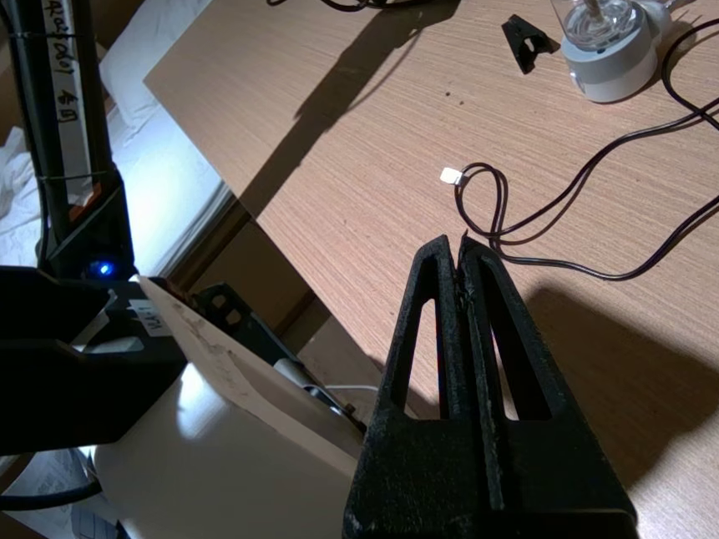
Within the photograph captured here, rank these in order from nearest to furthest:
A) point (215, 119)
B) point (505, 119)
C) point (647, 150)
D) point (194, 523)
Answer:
point (194, 523) → point (647, 150) → point (505, 119) → point (215, 119)

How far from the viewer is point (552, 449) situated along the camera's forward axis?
76mm

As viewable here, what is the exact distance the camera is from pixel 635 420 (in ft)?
0.876

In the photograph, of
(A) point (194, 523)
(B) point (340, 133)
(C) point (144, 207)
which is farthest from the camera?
(C) point (144, 207)

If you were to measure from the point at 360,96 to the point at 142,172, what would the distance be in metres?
1.380

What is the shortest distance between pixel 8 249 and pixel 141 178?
614 millimetres

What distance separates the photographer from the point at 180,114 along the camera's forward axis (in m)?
0.956

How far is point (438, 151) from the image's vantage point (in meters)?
0.473

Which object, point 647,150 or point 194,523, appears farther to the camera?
point 647,150

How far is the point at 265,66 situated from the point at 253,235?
72.3 cm

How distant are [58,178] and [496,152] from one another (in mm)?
374

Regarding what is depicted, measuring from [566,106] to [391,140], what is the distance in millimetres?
178

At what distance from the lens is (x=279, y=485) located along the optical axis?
26.1 centimetres

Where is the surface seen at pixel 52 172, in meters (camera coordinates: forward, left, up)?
(0.490, 0.261, 0.083)

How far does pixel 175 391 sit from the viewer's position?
0.817 ft

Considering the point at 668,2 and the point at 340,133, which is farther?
the point at 340,133

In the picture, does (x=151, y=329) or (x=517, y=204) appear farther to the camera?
(x=517, y=204)

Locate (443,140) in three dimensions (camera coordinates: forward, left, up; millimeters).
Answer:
(477, -74, 113)

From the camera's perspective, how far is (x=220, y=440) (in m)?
0.245

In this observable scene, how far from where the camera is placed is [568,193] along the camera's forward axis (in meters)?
0.363

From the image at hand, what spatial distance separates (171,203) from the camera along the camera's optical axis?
155.2 cm

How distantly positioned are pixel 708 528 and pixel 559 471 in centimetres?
21.8

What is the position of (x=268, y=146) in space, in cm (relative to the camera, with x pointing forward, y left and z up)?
(68.9, 11.1, 15.2)
